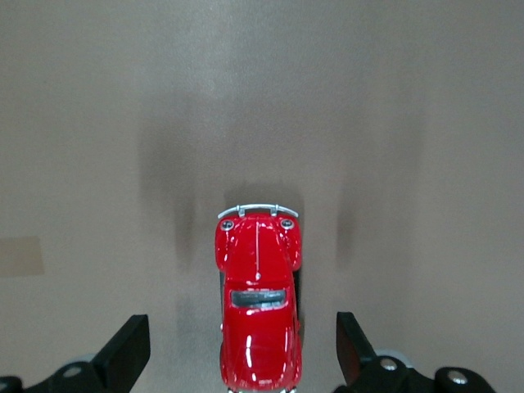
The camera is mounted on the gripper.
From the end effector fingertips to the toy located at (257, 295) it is 21 mm.
